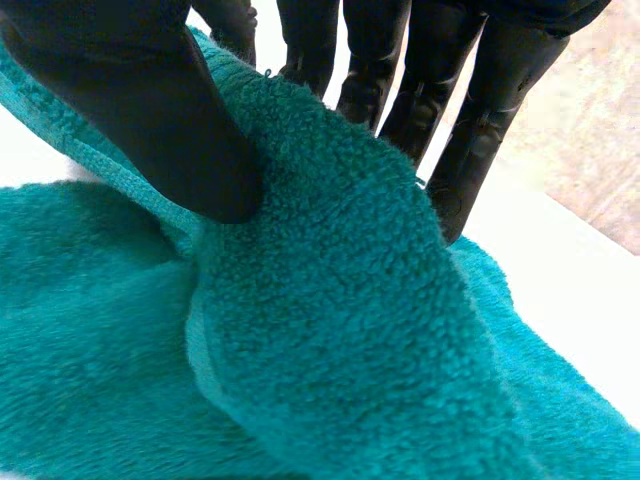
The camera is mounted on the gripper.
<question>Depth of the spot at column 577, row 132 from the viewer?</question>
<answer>Estimated at 0.619 metres.</answer>
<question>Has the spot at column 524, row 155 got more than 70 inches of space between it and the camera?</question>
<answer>No.</answer>
